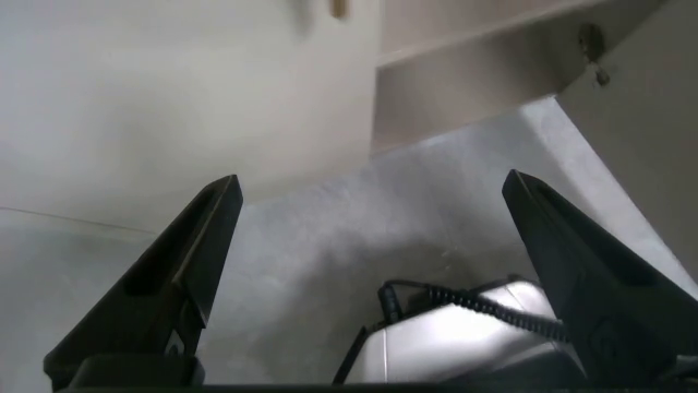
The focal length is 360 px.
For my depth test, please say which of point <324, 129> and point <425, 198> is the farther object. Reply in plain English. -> As for point <324, 129> and point <425, 198>, the farther away is point <425, 198>.
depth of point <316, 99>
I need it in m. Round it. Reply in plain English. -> The camera sees point <316, 99> at a depth of 0.34 metres.
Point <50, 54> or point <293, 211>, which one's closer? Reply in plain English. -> Depth-wise, of point <293, 211> and point <50, 54>, the nearer is point <50, 54>.
